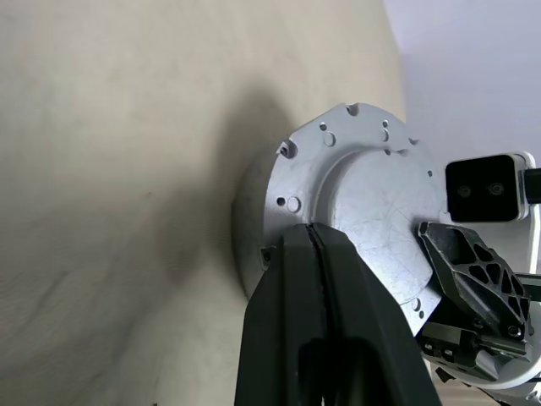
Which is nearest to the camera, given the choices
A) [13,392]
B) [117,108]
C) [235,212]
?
[13,392]

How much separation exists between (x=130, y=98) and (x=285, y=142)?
0.167 feet

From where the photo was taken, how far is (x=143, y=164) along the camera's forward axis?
4.05 inches

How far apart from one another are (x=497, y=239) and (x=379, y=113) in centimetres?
10.7

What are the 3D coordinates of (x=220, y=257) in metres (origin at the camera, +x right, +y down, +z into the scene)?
(-0.019, 0.020, 0.127)

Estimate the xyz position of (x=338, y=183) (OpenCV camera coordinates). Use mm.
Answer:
(23, -7, 111)

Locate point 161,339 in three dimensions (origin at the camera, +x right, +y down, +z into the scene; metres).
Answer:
(-0.033, 0.041, 0.101)

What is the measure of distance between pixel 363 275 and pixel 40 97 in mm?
85

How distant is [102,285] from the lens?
0.291 feet

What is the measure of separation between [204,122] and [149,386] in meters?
0.092

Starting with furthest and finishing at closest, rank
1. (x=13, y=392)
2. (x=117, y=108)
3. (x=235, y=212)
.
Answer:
(x=235, y=212)
(x=117, y=108)
(x=13, y=392)

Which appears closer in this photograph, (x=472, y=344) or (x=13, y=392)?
(x=13, y=392)

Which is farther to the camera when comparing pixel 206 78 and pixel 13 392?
pixel 206 78

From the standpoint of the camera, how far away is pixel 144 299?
9.8cm

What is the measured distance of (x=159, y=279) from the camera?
10.3cm

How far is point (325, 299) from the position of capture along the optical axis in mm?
67

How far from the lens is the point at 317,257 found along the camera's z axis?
0.077m

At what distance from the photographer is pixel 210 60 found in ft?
0.445

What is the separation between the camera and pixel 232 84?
14.8cm

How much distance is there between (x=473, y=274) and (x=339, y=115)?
0.085 metres

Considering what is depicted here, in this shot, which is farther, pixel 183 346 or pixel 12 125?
pixel 183 346

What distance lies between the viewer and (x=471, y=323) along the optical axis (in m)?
0.138
